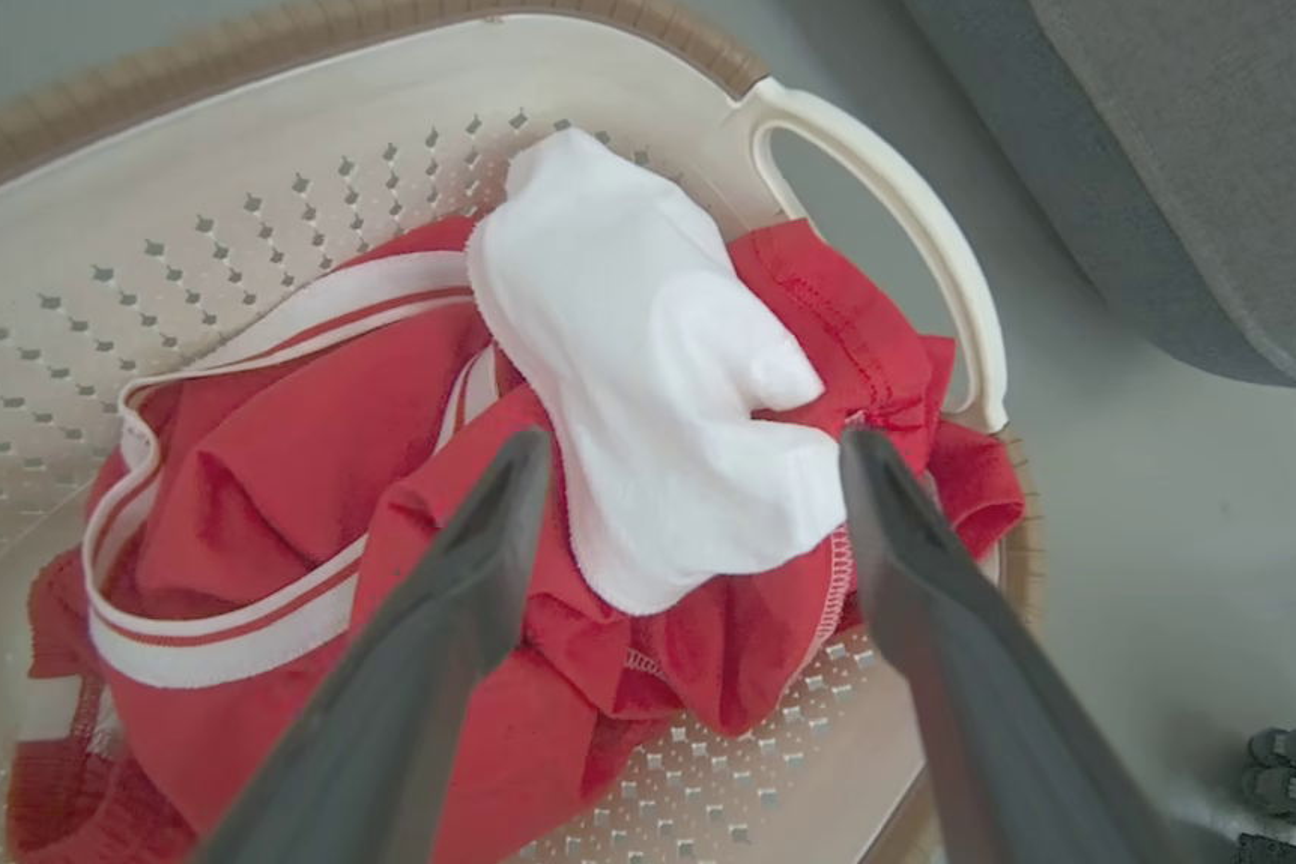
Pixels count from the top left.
Query: How wide does the hand have to open to take the white cloth at (651, 352), in centimetres? No need to be exact.
Result: approx. 7 cm
Query: What length does the white cloth at (651, 352) have, in centimetres? No need to be exact.
Result: approx. 13 cm
Query: How far do you reckon the white cloth at (651, 352) is from the laundry basket at (57, 247), in centimetres? No need to be exact.
Result: approx. 13 cm
